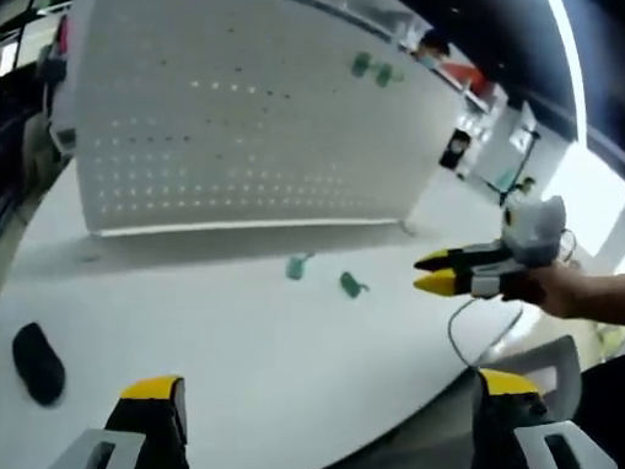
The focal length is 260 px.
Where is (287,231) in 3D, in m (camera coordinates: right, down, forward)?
(-0.046, -0.006, 0.487)

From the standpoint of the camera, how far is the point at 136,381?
0.191 m

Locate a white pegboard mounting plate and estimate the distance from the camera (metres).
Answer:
(237,116), 0.329 metres

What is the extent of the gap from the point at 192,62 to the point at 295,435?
0.437 meters

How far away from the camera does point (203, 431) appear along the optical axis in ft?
0.583

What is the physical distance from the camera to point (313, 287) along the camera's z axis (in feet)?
1.268

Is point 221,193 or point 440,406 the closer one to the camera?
point 440,406

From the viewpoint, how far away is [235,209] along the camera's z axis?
1.397 ft

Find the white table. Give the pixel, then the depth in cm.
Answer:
[211, 360], 24.5 cm

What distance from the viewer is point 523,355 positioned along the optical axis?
26.1cm

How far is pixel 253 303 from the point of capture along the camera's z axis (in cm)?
32.9

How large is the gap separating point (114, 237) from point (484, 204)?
70.19 inches

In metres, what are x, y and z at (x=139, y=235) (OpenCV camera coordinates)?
(-0.280, -0.005, 0.356)

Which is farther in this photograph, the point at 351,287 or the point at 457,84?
the point at 457,84

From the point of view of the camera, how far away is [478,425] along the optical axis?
2.45 inches

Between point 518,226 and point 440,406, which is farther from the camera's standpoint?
point 440,406

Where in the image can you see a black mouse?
[37, 365]

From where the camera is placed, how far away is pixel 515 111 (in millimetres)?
3591

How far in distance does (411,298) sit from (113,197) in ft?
1.697
